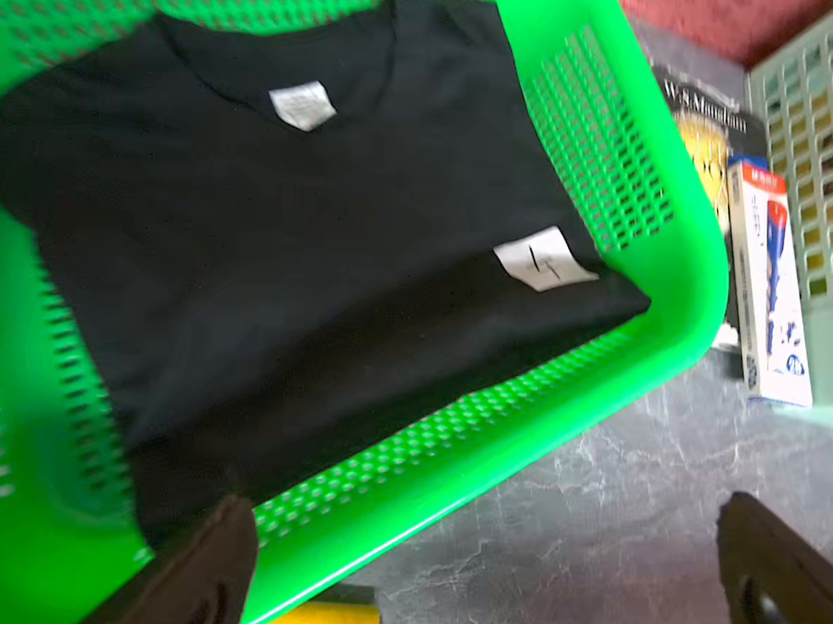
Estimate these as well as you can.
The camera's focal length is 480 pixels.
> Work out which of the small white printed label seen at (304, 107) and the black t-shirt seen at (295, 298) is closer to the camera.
The black t-shirt is nearer.
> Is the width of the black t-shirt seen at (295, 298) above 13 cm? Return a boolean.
true
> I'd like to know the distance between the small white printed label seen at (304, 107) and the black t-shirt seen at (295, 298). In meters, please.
Roughly 0.110 m in a straight line.
